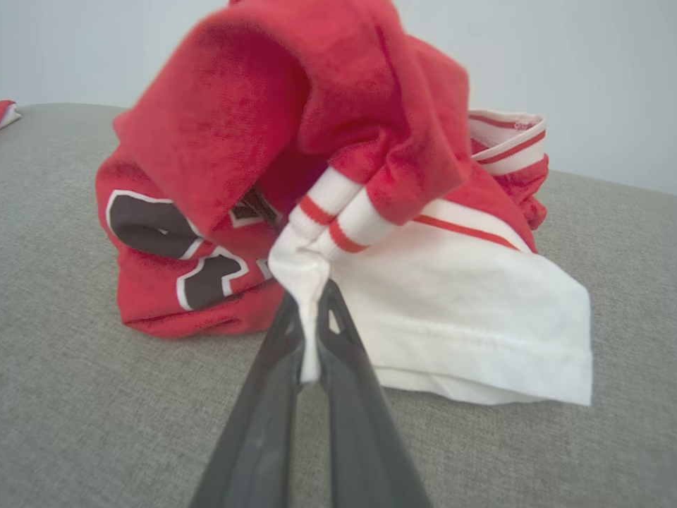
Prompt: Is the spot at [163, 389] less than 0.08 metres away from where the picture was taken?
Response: no

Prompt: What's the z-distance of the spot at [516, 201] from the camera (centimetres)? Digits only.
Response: 17.7

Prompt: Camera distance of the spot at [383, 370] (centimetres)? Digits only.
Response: 12.6

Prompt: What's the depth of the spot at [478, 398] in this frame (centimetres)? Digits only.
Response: 12.3

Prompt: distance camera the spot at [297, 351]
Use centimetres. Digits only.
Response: 7.9

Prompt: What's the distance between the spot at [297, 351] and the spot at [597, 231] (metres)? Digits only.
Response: 0.232

